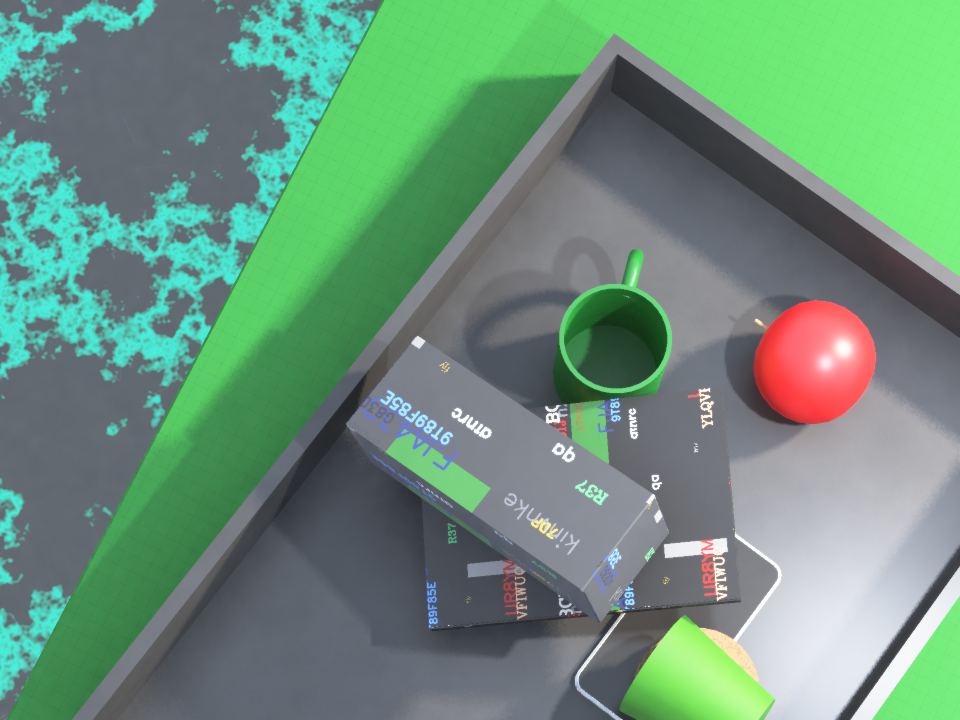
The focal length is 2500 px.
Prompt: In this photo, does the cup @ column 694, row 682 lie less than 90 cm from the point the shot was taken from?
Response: no

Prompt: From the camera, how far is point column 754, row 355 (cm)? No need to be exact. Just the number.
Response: 170

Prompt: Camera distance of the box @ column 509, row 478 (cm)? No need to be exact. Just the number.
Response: 153

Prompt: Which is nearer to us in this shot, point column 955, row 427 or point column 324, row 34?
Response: point column 955, row 427

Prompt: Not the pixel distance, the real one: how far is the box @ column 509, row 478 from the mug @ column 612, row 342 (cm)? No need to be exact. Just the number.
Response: 20

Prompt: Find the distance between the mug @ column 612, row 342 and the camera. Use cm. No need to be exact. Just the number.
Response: 169

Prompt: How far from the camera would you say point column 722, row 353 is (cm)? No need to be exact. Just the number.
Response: 170

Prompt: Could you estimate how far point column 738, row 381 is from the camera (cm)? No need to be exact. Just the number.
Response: 169

